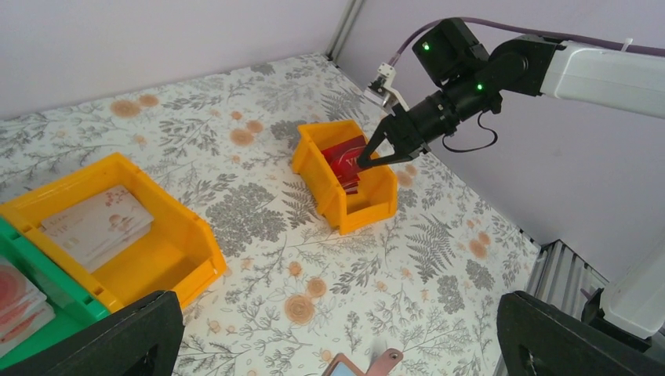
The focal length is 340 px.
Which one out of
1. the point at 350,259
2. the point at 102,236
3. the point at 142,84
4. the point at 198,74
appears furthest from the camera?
the point at 198,74

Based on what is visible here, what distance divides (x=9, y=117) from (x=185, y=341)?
0.381 meters

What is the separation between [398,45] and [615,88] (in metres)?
0.538

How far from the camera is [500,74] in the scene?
15.46 inches

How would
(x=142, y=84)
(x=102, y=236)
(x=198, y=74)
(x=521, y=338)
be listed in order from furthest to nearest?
1. (x=198, y=74)
2. (x=142, y=84)
3. (x=102, y=236)
4. (x=521, y=338)

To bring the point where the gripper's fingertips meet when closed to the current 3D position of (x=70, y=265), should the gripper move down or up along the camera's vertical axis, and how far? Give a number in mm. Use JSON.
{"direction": "down", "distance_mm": 35}

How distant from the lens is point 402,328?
0.483 m

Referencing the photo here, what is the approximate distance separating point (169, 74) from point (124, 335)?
612mm

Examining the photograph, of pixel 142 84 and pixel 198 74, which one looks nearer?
pixel 142 84

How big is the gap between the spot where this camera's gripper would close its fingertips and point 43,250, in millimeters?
332

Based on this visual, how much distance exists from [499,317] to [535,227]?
819 mm

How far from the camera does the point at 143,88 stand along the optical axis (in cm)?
56.6

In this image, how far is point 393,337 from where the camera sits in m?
0.469

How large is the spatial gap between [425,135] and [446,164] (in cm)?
42.6

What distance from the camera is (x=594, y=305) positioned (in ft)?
1.580

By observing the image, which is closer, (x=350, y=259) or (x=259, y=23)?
(x=350, y=259)

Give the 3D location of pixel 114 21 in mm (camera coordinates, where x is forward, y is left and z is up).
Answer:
(454, 296, 224)

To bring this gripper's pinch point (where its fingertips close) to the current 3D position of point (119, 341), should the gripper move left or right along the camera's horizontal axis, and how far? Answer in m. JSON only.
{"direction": "left", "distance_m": 0.046}

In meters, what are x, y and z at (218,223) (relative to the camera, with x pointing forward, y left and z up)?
(0.469, 0.160, -0.051)

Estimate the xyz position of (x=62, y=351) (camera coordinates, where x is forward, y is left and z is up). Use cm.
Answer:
(6.2, 5.0, -3.0)

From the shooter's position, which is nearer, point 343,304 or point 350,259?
point 343,304

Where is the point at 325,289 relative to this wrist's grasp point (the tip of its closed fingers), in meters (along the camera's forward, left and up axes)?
(0.377, 0.014, -0.108)

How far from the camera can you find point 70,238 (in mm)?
345

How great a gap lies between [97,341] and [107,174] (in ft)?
1.250

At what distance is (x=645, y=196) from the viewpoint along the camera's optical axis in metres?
0.645

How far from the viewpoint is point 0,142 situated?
1.372 feet

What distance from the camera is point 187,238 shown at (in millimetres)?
397
